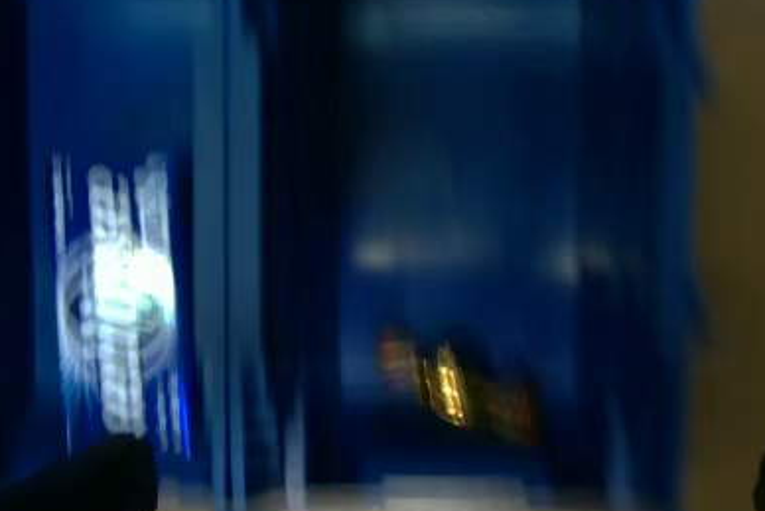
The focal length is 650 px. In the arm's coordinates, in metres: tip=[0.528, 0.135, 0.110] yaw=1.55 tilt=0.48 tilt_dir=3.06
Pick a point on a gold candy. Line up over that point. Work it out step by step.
Gold candy: at (458, 381)
Where the gripper would land: (456, 324)
Error right in the image ≈ 0.001 m
Error up in the image ≈ -0.019 m
Image right, in the arm's axes = (cos(yaw), sin(yaw)) = (cos(1.55), sin(1.55)) = (0.021, 1.000)
Image up, in the arm's axes = (-sin(yaw), cos(yaw)) = (-1.000, 0.021)
Move = error right × image right + error up × image up = 0.001 × (0.021, 1.000) + (-0.019) × (-1.000, 0.021) = (0.019, 0.001) m
Target = tip + move = (0.528, 0.135) + (0.019, 0.001) = (0.547, 0.136) m
Distance to move = √(0.019² + 0.001²) = 0.019 m
Lined up already (within 0.02 m)? 0.019 < 0.02, so yes
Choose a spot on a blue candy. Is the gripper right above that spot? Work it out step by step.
Blue candy: at (113, 312)
Where the gripper would land: (456, 324)
Error right in the image ≈ -0.090 m
Error up in the image ≈ 0.008 m
Image right, in the arm's axes = (cos(yaw), sin(yaw)) = (cos(1.55), sin(1.55)) = (0.021, 1.000)
Image up, in the arm's axes = (-sin(yaw), cos(yaw)) = (-1.000, 0.021)
Move = error right × image right + error up × image up = -0.090 × (0.021, 1.000) + 0.008 × (-1.000, 0.021) = (-0.010, -0.090) m
Target = tip + move = (0.528, 0.135) + (-0.010, -0.090) = (0.518, 0.045) m
Distance to move = √((-0.010)² + (-0.090)²) = 0.091 m
Lined up (within 0.02 m)? 0.091 ≥ 0.02, so no
